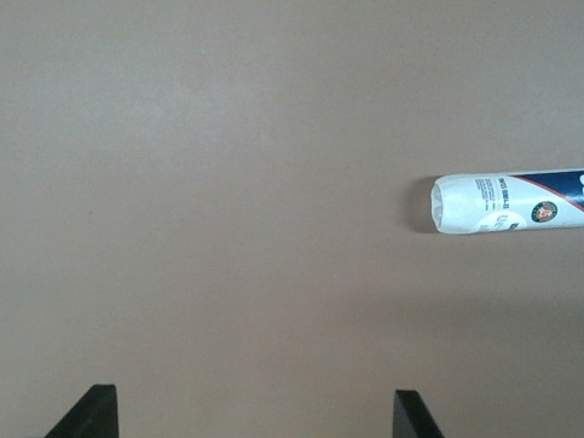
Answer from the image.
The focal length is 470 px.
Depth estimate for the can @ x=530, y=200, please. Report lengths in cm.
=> 55.9 cm
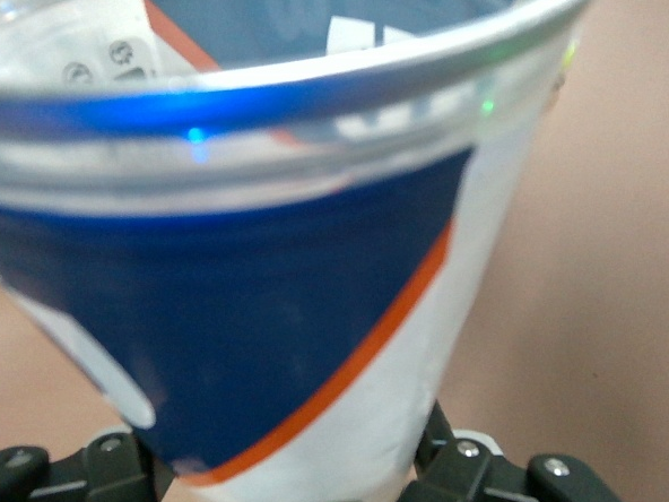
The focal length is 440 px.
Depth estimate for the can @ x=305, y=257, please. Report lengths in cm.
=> 8.7 cm
